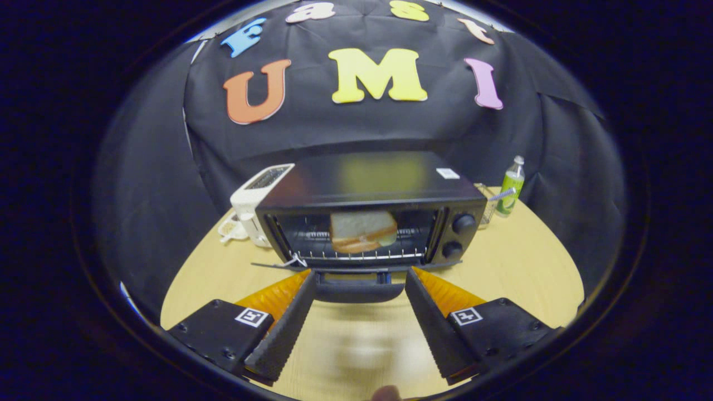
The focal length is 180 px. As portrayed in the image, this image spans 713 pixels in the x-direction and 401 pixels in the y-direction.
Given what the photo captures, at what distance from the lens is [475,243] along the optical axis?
34.9cm

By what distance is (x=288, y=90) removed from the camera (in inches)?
20.67

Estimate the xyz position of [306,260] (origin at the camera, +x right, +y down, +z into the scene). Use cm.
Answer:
(-9.7, 11.7, 29.1)

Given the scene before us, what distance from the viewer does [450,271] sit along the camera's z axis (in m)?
0.29

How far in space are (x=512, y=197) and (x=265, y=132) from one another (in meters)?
0.91

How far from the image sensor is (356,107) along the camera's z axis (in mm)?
582

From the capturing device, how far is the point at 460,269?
0.29m

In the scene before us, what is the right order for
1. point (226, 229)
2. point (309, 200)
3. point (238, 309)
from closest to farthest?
1. point (238, 309)
2. point (309, 200)
3. point (226, 229)

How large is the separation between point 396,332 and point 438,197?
238 mm

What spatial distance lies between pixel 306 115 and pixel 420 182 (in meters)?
0.57

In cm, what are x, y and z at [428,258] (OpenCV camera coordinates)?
(11.0, 10.5, 27.1)

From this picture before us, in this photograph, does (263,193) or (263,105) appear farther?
(263,105)

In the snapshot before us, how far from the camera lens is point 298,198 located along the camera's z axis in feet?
0.76

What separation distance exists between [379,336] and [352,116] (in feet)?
2.39

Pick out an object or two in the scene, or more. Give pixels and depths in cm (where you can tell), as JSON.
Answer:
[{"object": "toaster oven", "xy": [370, 209], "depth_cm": 21.3}, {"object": "small bottle", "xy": [509, 182], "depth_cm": 37.3}, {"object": "sandwich", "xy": [364, 230], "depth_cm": 26.9}, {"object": "white toaster", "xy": [253, 203]}, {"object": "door handle", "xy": [356, 287]}, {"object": "bench", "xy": [529, 261]}]

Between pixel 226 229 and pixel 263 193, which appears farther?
pixel 226 229

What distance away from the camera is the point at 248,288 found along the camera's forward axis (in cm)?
26.7

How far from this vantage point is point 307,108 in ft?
1.88
